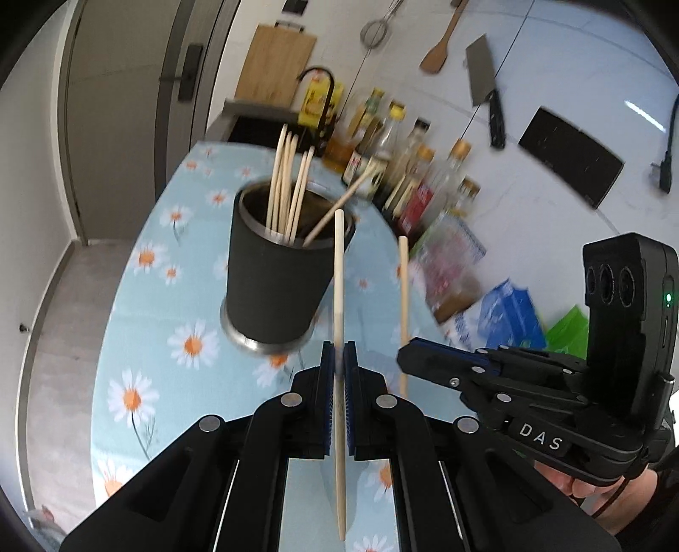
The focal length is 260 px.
[INFO] the surface at (267, 244) depth (from camera): 17.9 centimeters
[INFO] sensor-to-surface at (384, 479) distance: 22.5 centimeters
[INFO] far object the surface at (440, 449) vs the surface at (524, 129): the surface at (524, 129)
